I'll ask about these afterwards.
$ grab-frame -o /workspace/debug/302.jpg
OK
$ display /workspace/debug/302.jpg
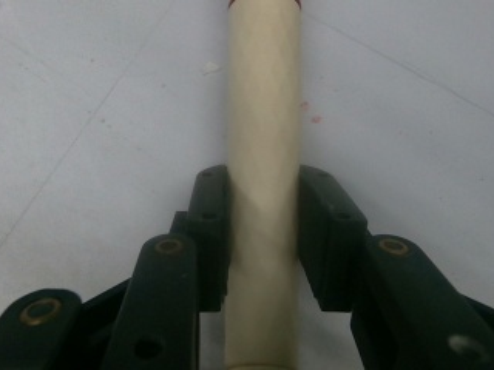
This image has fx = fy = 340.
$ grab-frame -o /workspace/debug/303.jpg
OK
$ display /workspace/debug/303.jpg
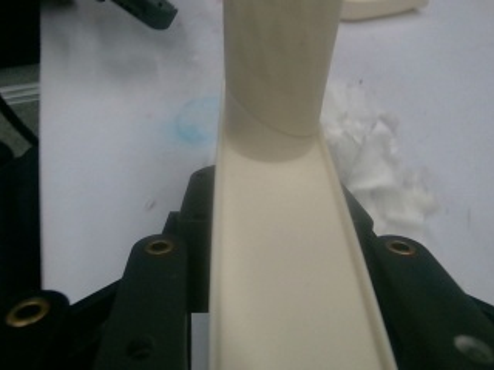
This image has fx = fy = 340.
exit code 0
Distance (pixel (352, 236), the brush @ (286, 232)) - 1.5cm
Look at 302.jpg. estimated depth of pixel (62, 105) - 11.3cm
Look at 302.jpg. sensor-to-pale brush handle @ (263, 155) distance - 8.6cm
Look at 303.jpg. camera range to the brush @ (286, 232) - 7.9cm
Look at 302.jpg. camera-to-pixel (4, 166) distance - 10.9cm
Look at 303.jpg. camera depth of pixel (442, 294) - 6.2cm
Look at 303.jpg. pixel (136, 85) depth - 23.1cm
